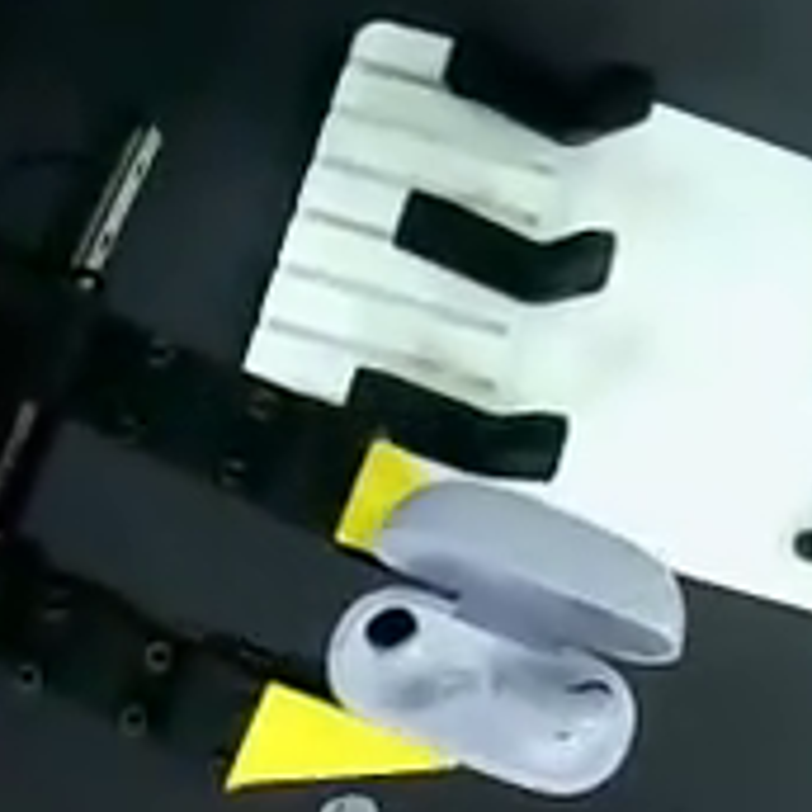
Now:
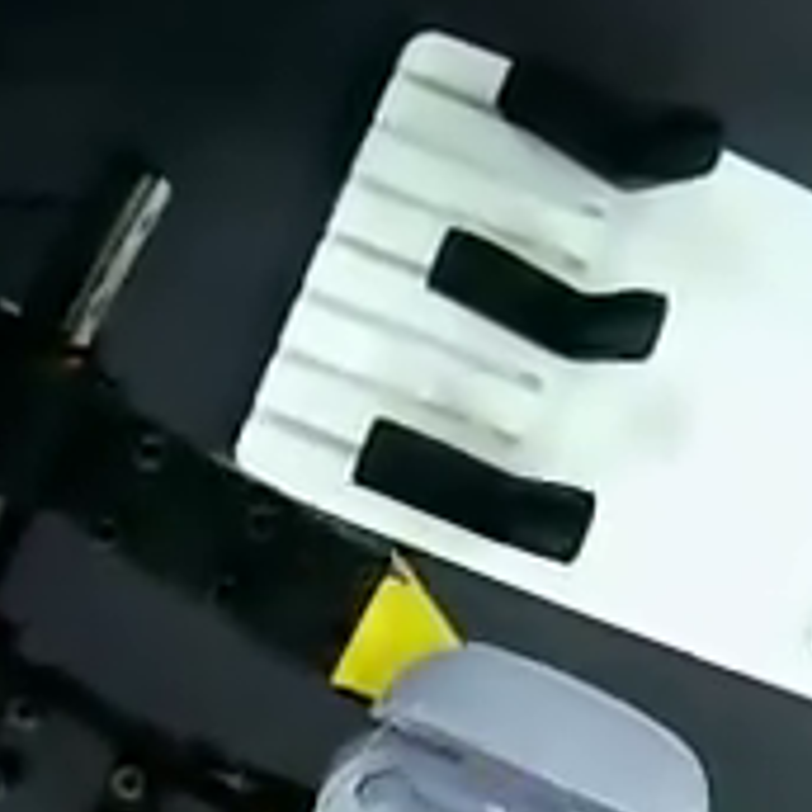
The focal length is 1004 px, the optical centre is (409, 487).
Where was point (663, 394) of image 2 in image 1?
[622, 324]
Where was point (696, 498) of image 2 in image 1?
[665, 415]
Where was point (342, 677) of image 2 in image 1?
[343, 536]
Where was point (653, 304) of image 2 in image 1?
[602, 240]
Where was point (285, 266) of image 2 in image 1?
[261, 245]
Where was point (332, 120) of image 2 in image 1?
[293, 110]
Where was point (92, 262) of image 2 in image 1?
[96, 204]
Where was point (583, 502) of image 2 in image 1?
[556, 426]
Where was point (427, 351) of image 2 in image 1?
[399, 309]
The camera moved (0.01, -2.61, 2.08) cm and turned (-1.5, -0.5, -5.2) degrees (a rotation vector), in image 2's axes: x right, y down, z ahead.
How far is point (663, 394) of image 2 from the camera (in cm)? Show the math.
In image 1: (622, 324)
Lens distortion: small
With the camera's turn undone = (622, 324) rotated by (1.5, 0.5, 5.2) degrees = (647, 317)
Shift in y = 317 - 394 = -77 px
Pixels from centre = 317 - 487 = -170 px
Depth = (focal length * move down - pixels from centre * move ahead) / shift = (1004 * (-2.61) - (-170) * 2.08) / (-77) = (-2620.44 - (-353.6)) / (-77) = -2266.84 / (-77) = 29.4 cm
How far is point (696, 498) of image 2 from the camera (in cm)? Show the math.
In image 1: (665, 415)
Lens distortion: too large to triangulate
Depth: about 30.4 cm
